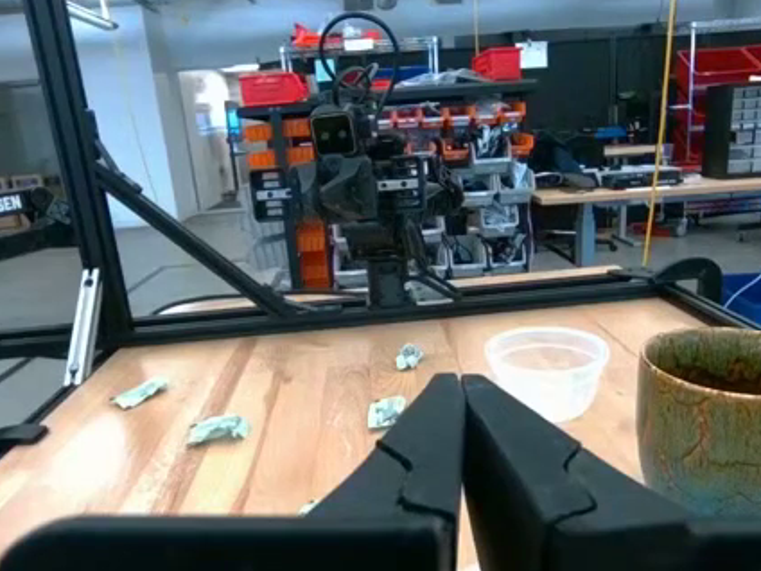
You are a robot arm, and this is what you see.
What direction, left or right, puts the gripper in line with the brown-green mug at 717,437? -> right
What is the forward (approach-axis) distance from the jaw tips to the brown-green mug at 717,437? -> 0.15 m
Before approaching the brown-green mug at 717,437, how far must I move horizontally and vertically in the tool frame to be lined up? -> 0.15 m to the right, 0.11 m down
